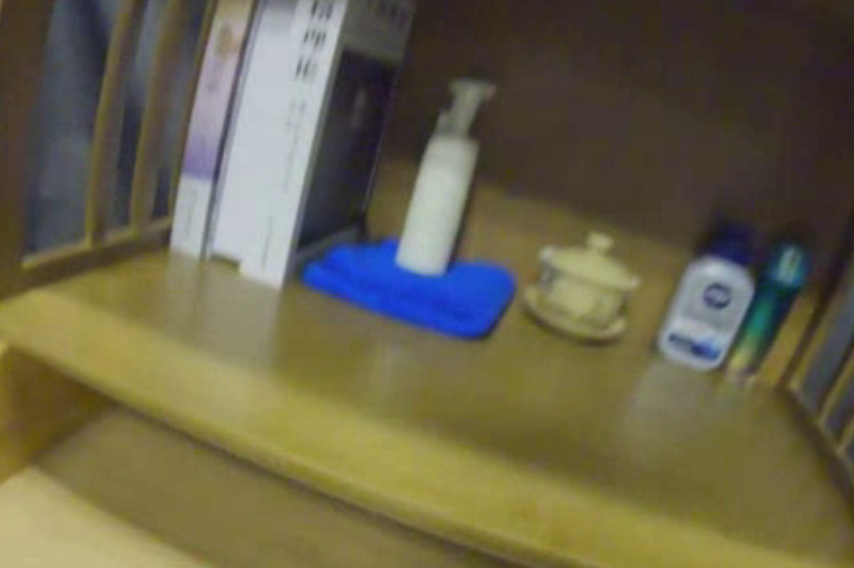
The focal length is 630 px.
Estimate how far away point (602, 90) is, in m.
0.458
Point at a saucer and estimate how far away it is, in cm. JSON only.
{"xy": [576, 329], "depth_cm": 45.6}
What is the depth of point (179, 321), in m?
0.350
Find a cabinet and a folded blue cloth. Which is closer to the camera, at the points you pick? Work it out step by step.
Cabinet: at (467, 428), depth ≈ 30.0 cm
Folded blue cloth: at (409, 292), depth ≈ 42.6 cm
Compare the depths: 30.0 < 42.6
Answer: cabinet
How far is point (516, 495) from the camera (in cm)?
25.4
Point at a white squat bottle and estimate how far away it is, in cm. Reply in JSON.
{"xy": [709, 302], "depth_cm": 45.5}
